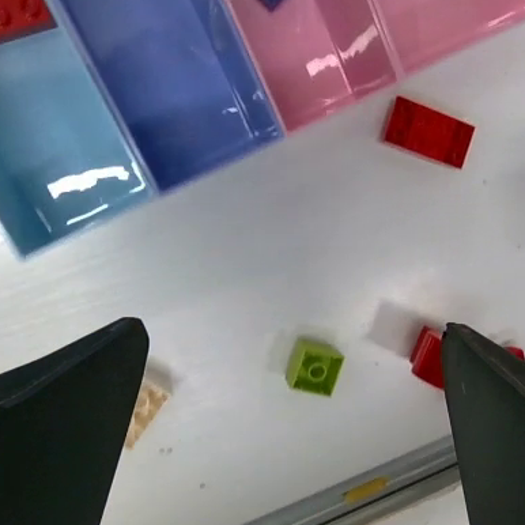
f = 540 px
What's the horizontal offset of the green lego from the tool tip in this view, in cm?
Right 1.0 centimeters.
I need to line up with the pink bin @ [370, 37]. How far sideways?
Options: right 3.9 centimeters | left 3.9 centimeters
right 3.9 centimeters
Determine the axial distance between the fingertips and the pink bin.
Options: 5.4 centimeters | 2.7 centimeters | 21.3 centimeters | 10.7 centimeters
21.3 centimeters
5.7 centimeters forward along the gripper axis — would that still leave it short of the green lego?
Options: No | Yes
Yes
